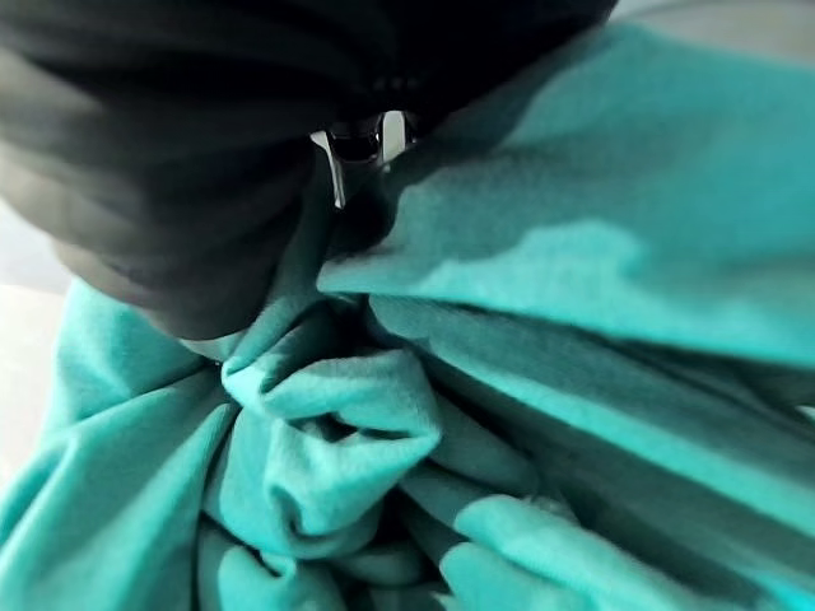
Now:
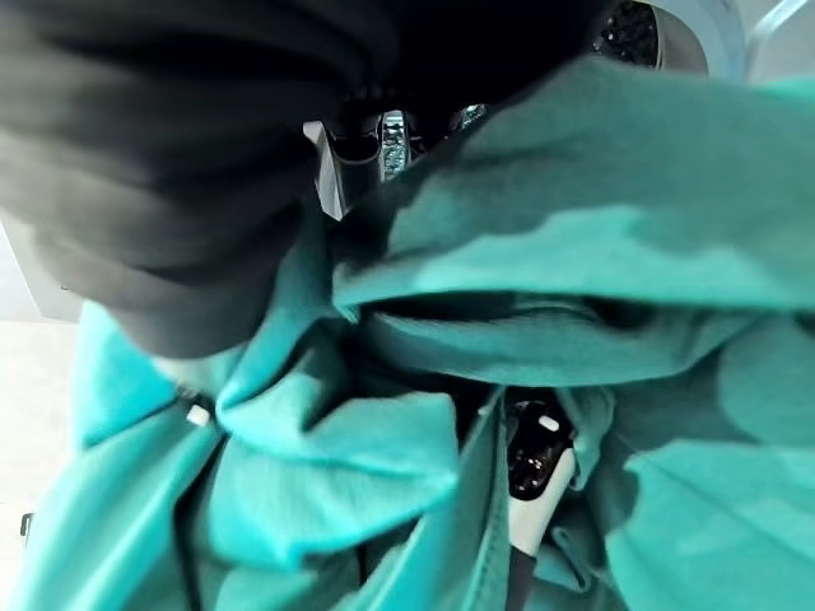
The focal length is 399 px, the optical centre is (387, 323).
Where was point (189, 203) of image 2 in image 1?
on the gripper
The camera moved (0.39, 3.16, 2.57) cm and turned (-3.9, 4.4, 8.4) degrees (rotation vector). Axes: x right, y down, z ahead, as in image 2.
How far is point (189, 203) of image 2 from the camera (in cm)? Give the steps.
In image 1: it moves with the camera, so can't triangulate
Depth by eye ≈ 8.0 cm
